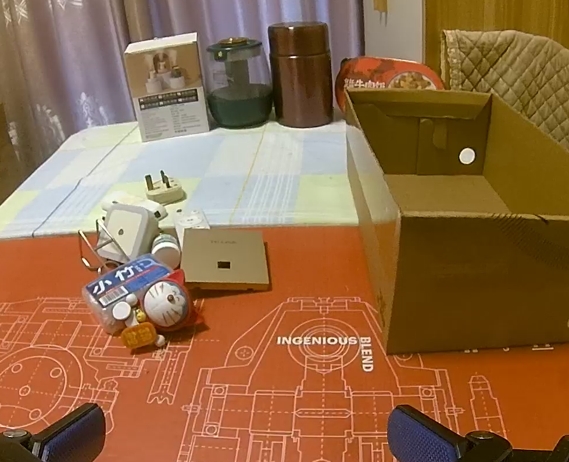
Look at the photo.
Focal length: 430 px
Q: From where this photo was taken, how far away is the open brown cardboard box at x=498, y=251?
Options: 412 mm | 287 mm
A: 287 mm
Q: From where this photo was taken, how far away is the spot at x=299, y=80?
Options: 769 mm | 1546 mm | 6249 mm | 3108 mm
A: 769 mm
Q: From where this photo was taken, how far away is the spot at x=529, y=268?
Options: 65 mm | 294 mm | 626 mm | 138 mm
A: 294 mm
